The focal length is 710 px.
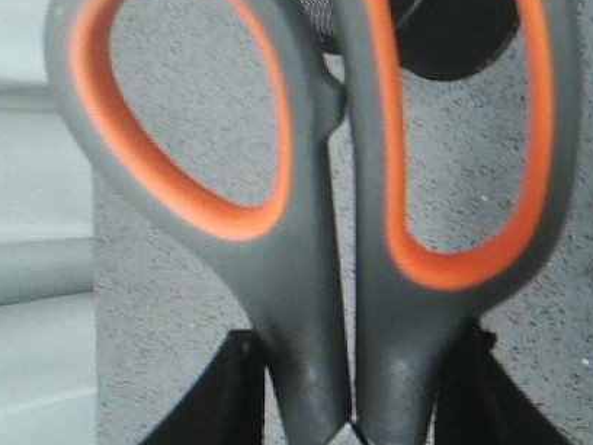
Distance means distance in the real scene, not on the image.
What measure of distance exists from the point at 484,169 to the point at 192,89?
0.727 ft

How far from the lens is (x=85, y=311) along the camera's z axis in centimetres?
54.3

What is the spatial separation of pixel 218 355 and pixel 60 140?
46.4 centimetres

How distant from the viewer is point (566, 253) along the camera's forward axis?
33.1cm

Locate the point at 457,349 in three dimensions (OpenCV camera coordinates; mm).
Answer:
(24, 19, 107)

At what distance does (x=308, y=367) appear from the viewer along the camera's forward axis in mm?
114

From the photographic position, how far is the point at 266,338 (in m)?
0.115

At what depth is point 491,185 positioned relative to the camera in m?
0.354

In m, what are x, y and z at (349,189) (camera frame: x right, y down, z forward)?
(0.030, -0.019, 0.408)

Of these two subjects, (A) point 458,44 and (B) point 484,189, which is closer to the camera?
(A) point 458,44

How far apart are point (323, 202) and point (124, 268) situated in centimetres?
44.2

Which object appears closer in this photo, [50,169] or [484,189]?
[484,189]

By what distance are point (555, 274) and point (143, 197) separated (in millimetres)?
268

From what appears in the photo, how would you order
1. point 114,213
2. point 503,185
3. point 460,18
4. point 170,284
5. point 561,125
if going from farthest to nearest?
point 114,213
point 170,284
point 503,185
point 460,18
point 561,125

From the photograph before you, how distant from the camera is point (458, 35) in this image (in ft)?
1.047

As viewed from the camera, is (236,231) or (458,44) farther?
(458,44)

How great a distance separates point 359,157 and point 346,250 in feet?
0.996

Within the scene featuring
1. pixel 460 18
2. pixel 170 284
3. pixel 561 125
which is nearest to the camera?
pixel 561 125

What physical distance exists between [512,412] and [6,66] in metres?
0.477

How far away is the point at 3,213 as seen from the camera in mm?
489

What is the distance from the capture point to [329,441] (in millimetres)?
118

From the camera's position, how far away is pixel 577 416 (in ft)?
1.075

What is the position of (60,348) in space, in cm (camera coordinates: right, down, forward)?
(-16.2, 8.6, 52.1)
